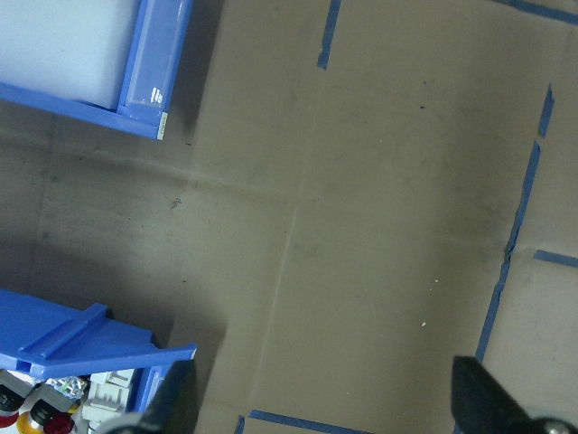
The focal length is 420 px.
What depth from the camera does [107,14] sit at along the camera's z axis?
40.4 centimetres

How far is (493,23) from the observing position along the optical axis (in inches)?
16.41

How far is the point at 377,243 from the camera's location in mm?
440

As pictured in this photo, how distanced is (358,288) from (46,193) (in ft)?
1.108

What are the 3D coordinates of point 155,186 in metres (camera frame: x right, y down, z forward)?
(-0.140, -0.030, 0.428)

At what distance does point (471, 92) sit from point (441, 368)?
0.969ft

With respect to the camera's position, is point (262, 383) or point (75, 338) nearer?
point (75, 338)

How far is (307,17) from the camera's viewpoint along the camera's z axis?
412 millimetres

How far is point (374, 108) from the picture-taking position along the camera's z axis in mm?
424

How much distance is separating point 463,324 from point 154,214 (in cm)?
34.9

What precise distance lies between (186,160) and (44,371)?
0.728 feet

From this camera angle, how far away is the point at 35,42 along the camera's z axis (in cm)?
40.6

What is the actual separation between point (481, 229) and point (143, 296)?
0.365 metres

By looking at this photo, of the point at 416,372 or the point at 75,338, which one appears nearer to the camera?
the point at 75,338

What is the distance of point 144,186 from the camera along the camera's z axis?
0.428 m

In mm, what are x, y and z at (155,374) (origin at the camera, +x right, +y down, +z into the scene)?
(-132, 153, 403)

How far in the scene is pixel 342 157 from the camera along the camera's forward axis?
42.9 centimetres

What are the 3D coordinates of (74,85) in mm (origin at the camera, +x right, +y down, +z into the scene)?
(-215, -129, 411)

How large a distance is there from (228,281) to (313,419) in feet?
0.599

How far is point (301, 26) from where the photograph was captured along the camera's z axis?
0.413 m
